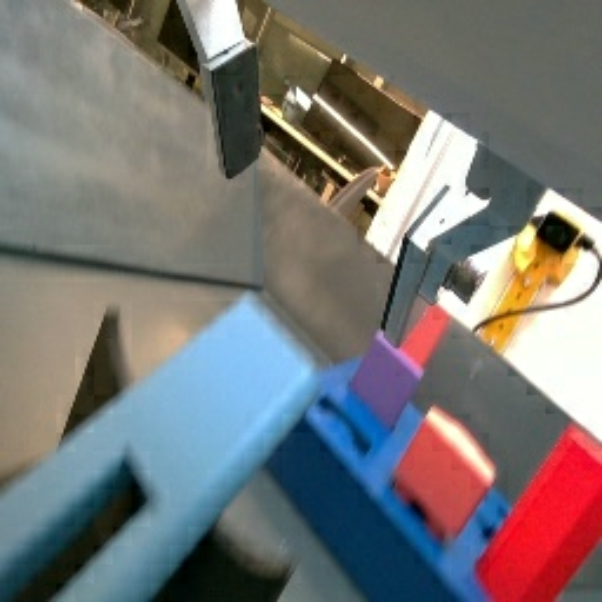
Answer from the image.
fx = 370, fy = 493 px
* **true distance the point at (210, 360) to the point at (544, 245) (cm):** 54
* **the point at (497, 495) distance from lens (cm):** 41
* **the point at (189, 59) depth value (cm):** 347
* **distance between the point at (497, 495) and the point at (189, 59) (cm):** 379
